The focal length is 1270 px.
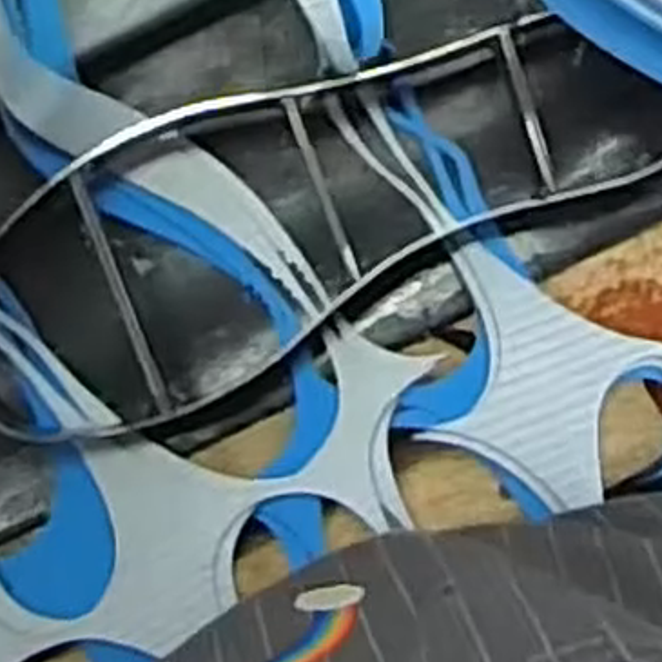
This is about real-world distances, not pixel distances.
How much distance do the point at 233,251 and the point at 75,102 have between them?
79 mm

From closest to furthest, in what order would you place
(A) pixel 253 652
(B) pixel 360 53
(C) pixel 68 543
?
(A) pixel 253 652 → (B) pixel 360 53 → (C) pixel 68 543

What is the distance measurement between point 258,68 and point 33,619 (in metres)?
0.224

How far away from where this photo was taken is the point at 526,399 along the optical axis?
1.467ft

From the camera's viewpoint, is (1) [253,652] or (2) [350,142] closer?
(1) [253,652]

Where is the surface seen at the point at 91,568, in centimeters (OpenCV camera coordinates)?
(-8.7, 8.7, 46.3)

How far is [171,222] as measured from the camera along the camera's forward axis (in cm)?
48.1

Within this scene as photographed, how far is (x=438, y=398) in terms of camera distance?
457 mm

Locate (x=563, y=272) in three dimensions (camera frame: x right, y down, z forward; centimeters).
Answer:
(8.9, -2.2, 48.6)

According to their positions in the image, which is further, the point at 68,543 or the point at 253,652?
the point at 68,543

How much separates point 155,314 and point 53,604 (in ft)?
0.377

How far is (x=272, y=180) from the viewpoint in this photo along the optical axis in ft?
1.590

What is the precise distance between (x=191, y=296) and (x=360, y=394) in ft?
0.259

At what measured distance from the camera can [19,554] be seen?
0.478 metres

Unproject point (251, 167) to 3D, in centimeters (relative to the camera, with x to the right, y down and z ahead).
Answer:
(-3.0, -6.2, 48.5)

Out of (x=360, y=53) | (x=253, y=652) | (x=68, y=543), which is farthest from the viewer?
(x=68, y=543)

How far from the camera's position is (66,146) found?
45.8 centimetres

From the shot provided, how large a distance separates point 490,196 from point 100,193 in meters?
0.147

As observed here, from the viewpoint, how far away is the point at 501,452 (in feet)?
1.452

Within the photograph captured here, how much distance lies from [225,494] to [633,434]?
0.150 metres

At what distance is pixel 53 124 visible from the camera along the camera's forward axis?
45.2cm

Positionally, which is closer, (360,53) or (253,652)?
(253,652)

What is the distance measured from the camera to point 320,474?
458mm
